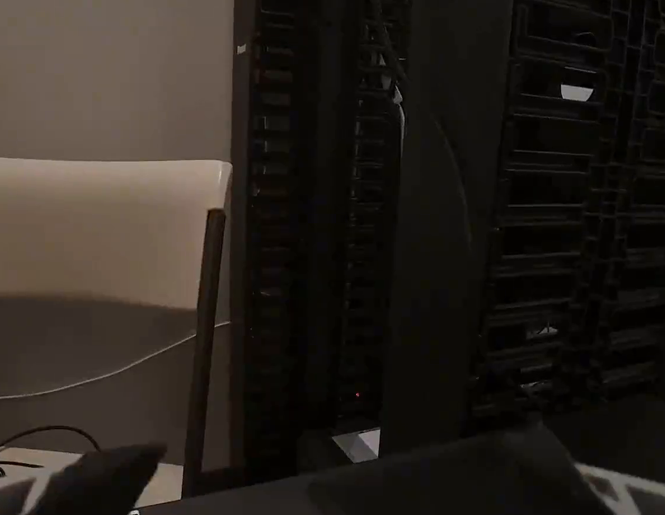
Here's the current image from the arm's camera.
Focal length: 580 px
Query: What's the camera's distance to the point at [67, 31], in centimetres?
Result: 98.1 cm.
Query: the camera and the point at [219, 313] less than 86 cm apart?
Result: No.
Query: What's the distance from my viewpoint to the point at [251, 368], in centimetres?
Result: 113.4 cm.
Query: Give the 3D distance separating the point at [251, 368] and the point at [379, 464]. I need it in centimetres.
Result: 73.9 cm.
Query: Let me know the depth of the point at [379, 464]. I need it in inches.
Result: 16.8 in.
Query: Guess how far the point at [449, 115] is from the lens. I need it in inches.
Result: 19.4 in.
